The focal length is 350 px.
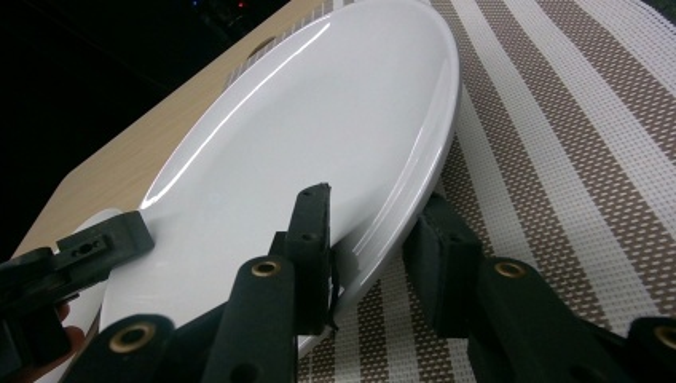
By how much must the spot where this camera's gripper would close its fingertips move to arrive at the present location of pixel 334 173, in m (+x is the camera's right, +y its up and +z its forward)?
(-0.010, 0.015, 0.046)

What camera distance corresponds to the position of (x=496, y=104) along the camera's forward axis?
155 mm

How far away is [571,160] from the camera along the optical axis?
4.84 inches

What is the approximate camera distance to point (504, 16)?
18.2cm

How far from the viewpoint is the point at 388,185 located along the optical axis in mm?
111

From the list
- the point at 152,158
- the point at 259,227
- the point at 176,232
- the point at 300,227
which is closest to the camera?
the point at 300,227

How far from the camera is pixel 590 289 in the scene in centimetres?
10.0

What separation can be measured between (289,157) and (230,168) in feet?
0.164

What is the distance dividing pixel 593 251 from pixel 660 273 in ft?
0.050

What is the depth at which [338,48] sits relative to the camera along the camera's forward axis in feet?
0.622

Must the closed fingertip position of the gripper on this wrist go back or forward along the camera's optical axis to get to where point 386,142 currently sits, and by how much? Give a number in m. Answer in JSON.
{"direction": "forward", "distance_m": 0.023}

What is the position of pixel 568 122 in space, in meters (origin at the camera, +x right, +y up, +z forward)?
(0.088, 0.026, 0.131)

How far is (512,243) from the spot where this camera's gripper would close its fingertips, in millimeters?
54

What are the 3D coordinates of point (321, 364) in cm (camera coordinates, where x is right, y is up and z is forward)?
(-0.6, -6.9, 13.7)

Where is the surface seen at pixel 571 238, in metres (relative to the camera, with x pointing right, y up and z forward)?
(0.075, -0.015, 0.110)

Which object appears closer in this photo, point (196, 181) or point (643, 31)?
point (643, 31)

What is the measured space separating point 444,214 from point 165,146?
396 mm

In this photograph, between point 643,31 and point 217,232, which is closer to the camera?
point 643,31

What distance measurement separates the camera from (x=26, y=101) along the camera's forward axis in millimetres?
1420

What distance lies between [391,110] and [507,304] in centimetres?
9.9

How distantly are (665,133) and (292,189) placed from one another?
144 millimetres

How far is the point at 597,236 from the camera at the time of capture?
10.6 cm

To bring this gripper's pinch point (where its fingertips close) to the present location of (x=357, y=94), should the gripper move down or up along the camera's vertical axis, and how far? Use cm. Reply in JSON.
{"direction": "up", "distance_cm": 5.4}

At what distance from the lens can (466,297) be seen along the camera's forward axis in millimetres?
72

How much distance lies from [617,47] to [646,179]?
0.205 feet

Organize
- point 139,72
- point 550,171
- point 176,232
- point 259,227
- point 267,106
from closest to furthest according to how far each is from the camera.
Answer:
point 550,171 → point 259,227 → point 176,232 → point 267,106 → point 139,72
